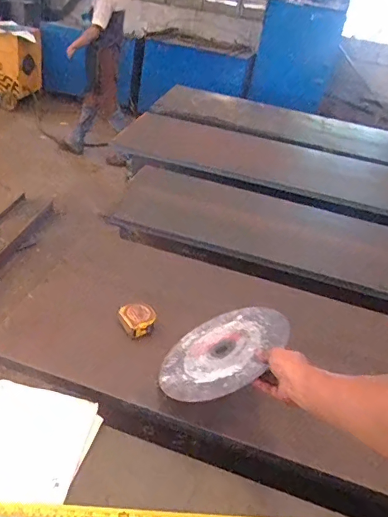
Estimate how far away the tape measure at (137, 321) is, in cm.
96.1
